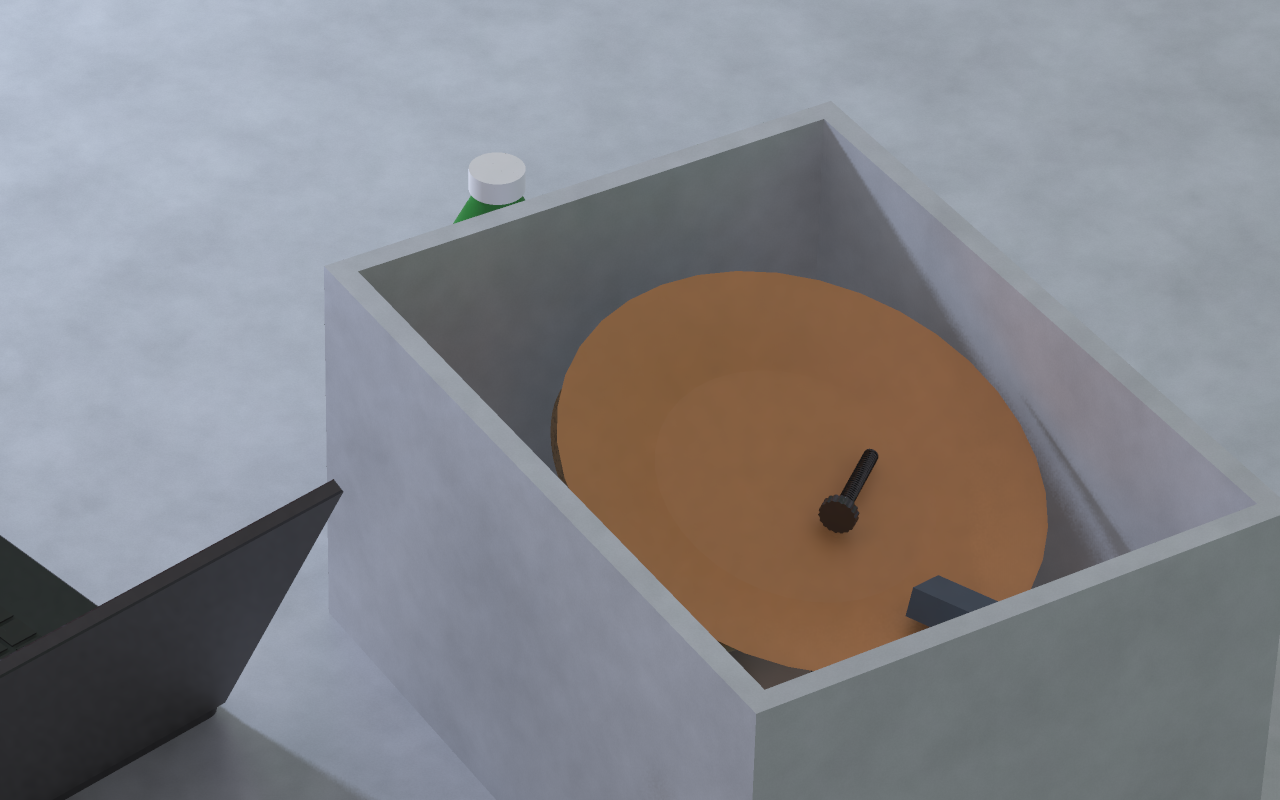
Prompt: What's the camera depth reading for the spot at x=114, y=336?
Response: 3.11 m.

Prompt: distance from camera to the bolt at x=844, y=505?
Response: 2.73 m.

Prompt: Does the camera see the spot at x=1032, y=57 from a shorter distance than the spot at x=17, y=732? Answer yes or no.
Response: No.

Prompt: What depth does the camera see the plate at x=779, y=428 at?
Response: 2.77 m.

